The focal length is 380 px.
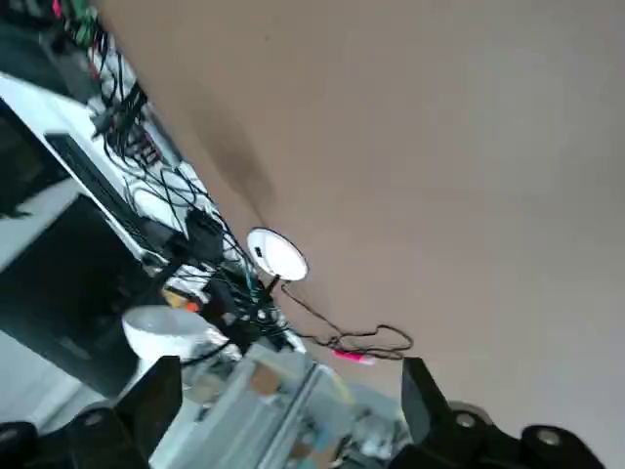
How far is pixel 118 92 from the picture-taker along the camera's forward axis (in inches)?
25.52

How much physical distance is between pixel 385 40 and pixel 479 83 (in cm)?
9.4

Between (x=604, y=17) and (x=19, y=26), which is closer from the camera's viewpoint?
(x=604, y=17)

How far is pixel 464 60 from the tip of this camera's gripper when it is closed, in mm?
298

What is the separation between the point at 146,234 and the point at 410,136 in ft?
2.798

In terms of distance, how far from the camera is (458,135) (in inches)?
14.82

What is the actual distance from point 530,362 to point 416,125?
1.402ft

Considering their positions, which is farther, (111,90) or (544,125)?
(111,90)

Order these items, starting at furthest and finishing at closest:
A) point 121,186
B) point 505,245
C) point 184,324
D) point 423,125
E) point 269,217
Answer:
point 121,186, point 269,217, point 184,324, point 505,245, point 423,125

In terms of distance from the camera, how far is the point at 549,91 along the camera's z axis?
0.306 metres

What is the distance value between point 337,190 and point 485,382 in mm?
472

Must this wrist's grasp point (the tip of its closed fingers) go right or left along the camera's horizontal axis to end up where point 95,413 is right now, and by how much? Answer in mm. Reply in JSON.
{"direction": "left", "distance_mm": 49}

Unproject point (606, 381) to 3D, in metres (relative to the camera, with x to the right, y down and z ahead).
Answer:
(0.405, 0.196, 0.519)

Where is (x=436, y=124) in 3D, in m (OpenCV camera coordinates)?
(0.123, -0.116, 0.381)

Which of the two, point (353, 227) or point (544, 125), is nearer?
point (544, 125)

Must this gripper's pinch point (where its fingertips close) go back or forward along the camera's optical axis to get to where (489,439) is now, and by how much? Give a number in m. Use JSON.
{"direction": "back", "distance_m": 0.066}

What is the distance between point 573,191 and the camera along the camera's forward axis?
35.4 cm

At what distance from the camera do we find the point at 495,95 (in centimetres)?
33.1

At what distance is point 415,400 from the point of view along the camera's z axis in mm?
118

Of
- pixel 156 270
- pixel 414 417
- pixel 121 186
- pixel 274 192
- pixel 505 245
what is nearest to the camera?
pixel 414 417

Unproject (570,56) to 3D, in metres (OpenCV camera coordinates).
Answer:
(0.192, -0.138, 0.282)

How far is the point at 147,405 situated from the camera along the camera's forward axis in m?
0.113

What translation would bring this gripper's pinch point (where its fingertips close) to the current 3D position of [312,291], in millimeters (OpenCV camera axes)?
(4, 60, 656)

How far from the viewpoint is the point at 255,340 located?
1143mm

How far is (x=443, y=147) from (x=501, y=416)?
63.3cm

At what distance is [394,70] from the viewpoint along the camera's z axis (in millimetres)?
364

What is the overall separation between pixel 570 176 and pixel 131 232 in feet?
3.342
